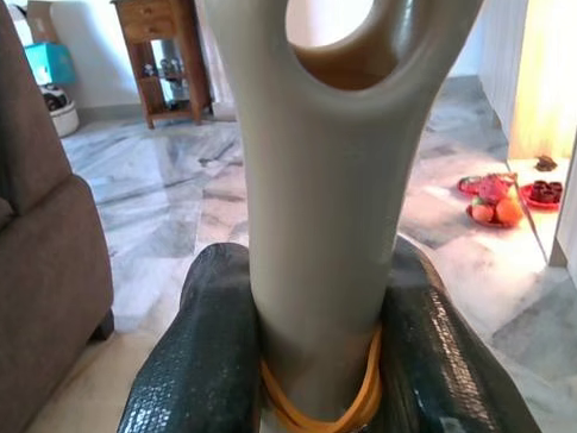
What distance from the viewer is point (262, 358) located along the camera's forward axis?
0.07 meters

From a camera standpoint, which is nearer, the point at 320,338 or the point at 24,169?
the point at 320,338

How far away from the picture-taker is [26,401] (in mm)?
919

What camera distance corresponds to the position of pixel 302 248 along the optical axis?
2.52 inches

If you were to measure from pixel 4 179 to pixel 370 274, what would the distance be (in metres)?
1.00

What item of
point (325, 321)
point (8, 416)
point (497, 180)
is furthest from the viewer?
point (497, 180)

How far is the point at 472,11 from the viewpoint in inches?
3.10

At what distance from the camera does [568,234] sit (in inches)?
47.39

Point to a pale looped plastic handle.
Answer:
[330,188]

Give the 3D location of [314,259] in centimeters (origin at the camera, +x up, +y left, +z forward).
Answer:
(-0.6, -0.3, 6.4)

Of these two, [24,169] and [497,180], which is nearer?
[24,169]

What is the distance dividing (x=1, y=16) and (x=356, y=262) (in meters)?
1.07

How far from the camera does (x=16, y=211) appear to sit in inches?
35.74

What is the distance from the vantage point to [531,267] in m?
1.31

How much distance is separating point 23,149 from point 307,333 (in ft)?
3.31

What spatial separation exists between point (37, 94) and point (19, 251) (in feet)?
1.05

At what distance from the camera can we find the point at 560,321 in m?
1.13

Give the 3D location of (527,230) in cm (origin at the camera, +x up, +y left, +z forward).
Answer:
(-4.1, -70.6, 145.7)
